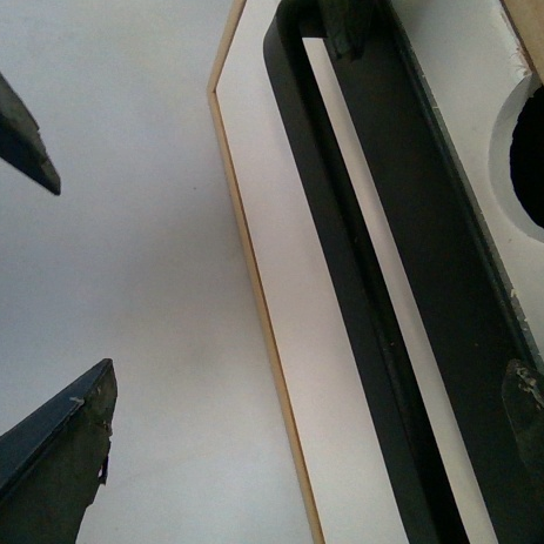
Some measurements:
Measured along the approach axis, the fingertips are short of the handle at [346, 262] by 2 centimeters.
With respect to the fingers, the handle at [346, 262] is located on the right.
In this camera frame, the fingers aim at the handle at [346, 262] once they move up.
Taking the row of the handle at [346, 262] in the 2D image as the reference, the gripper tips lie below it.
